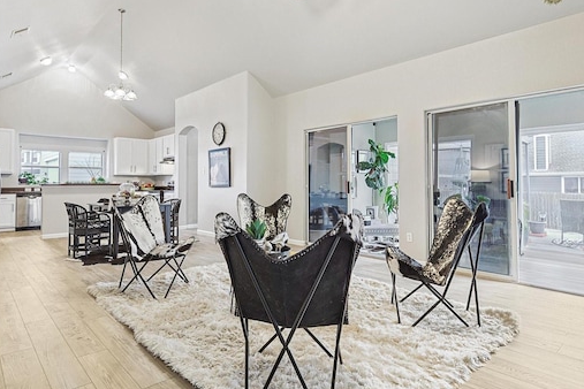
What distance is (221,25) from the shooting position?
16.8 ft

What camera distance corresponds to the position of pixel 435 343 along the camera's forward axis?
2355 mm

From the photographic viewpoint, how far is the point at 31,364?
2001mm

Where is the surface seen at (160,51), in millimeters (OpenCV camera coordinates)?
(-2409, -2625, 6255)

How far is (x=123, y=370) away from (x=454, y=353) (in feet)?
6.42

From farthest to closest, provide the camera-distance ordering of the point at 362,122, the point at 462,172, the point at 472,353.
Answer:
the point at 362,122
the point at 462,172
the point at 472,353

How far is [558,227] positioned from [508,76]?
3374 mm

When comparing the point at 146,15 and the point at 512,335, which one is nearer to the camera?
the point at 512,335

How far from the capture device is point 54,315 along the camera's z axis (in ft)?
9.00

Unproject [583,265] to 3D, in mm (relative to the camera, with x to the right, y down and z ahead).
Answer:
(3985, 967, 5125)

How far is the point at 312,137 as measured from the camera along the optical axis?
6.10 metres

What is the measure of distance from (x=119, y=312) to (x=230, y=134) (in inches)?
164

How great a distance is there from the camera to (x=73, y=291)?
3.37 metres

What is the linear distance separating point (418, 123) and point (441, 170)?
0.67 m

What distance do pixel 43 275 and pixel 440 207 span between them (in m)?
4.84

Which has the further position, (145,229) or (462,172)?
(462,172)

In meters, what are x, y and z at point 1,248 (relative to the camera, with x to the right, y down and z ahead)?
(-4.77, 0.88, 5.52)

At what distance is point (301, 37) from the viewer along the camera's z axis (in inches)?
193

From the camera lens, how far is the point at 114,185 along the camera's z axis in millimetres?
7177

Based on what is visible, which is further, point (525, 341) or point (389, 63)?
point (389, 63)

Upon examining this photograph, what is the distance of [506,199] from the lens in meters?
4.07

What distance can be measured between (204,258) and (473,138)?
12.4 ft

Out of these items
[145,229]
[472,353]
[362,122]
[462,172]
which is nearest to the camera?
[472,353]
